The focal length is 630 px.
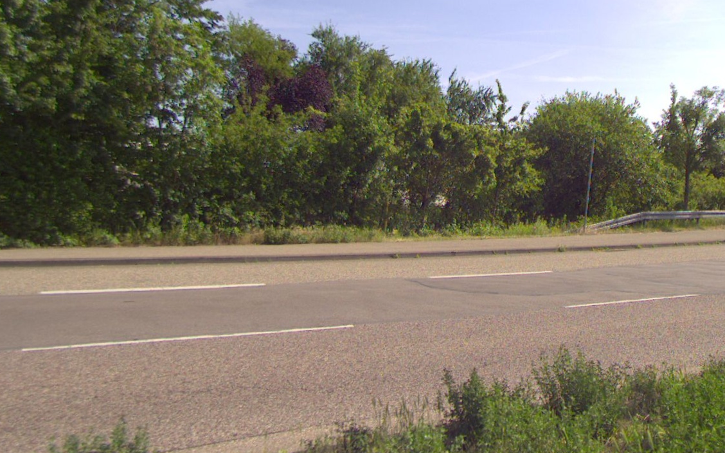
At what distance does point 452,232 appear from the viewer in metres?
19.9

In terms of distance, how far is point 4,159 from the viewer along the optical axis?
1525cm

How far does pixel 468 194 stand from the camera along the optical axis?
1017 inches

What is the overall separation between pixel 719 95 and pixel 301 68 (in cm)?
2145

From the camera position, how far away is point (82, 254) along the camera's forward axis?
12.9 m

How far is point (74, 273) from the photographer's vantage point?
36.1ft

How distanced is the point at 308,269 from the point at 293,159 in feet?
22.2

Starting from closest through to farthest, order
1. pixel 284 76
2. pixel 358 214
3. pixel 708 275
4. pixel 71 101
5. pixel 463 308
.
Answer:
pixel 463 308 → pixel 708 275 → pixel 71 101 → pixel 358 214 → pixel 284 76

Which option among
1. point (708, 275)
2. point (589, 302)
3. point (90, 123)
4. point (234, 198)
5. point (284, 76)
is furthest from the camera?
point (284, 76)

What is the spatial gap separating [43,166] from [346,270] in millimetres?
7873

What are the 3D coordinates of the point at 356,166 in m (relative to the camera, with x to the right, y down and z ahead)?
(-0.13, -1.72, 19.22)

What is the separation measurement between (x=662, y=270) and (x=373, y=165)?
9745 millimetres

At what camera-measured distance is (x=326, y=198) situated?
62.2ft

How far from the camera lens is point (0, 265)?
11.7 metres

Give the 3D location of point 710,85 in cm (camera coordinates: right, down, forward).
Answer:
(1617, -632, 2730)

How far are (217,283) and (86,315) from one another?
107 inches

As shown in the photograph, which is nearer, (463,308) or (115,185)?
(463,308)

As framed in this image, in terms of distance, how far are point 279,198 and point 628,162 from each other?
1903cm

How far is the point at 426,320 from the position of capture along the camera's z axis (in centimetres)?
714

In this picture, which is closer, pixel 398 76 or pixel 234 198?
pixel 234 198

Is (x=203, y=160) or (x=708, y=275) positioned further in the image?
(x=203, y=160)

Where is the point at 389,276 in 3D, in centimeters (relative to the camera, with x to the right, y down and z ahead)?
(50, 83, 1098)

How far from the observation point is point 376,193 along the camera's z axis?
19.6 meters
